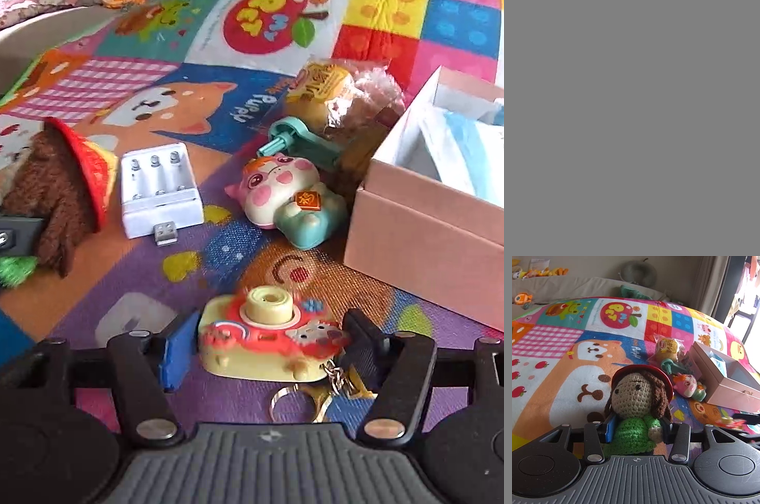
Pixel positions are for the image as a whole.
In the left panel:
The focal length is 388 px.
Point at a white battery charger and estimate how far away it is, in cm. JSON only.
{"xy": [159, 191], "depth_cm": 22.9}
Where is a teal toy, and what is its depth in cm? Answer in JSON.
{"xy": [302, 136], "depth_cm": 27.1}
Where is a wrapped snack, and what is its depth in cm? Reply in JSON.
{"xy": [327, 87], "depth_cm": 28.4}
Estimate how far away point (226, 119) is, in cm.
33.5
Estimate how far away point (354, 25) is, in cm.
42.4
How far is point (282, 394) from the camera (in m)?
0.15
